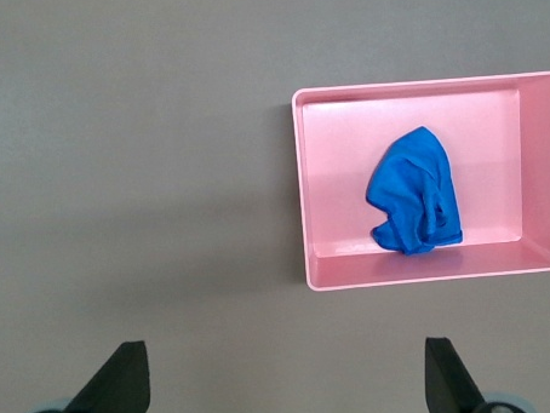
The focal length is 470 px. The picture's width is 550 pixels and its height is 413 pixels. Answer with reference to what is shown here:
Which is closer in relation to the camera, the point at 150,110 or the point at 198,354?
the point at 150,110

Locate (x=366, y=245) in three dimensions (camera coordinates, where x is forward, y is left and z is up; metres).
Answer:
(0.660, -0.130, -0.055)

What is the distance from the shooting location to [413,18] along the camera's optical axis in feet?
1.950

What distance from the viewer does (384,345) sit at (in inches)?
27.04

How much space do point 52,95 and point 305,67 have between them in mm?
341

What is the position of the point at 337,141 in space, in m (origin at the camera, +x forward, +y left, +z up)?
(0.634, -0.086, 0.090)

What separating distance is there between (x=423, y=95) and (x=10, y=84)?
0.553 m

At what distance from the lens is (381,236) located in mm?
651

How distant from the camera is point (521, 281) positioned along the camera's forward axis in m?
0.656

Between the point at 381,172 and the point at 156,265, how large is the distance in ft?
1.112

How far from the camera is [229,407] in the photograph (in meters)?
0.720

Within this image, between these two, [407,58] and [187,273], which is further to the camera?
[187,273]

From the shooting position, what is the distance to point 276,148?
2.100 feet

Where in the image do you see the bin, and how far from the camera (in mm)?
(544, 175), 572 mm

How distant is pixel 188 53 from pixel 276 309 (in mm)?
375

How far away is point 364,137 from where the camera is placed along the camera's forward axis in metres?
0.630

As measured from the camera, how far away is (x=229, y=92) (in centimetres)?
62.9

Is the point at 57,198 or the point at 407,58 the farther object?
the point at 57,198
